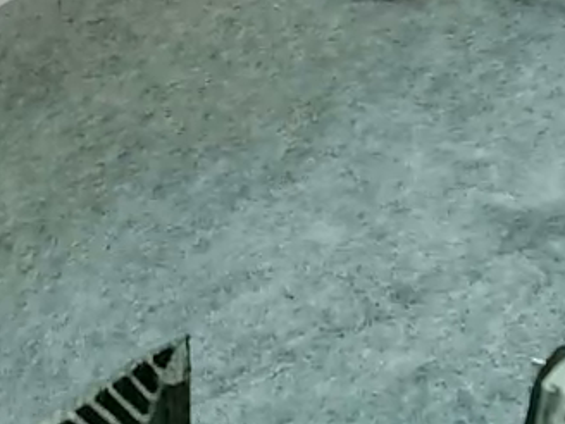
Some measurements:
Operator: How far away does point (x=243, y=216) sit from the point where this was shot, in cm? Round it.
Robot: 34 cm
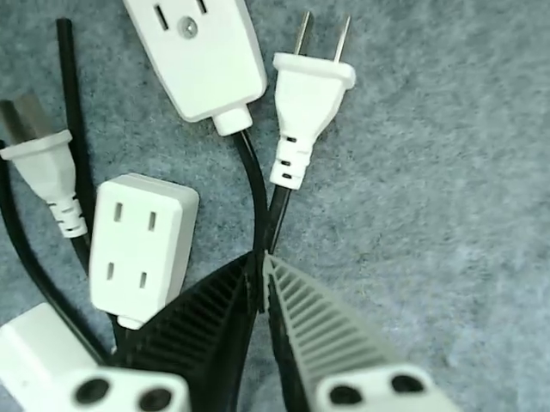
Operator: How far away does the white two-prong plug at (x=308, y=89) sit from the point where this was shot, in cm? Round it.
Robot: 11 cm
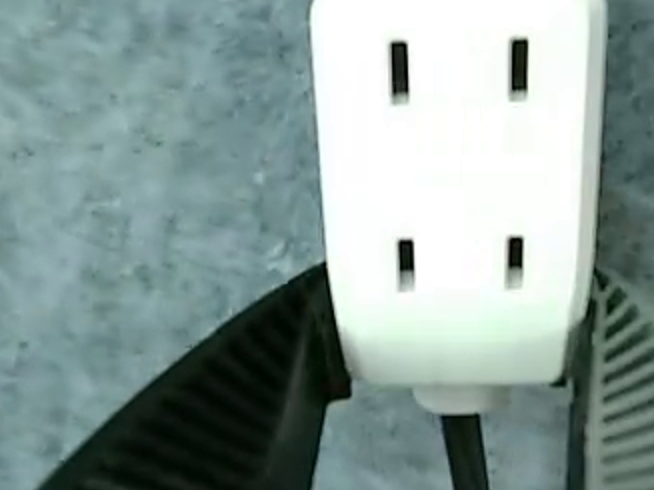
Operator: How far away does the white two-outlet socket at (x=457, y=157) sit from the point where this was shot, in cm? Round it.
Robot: 10 cm
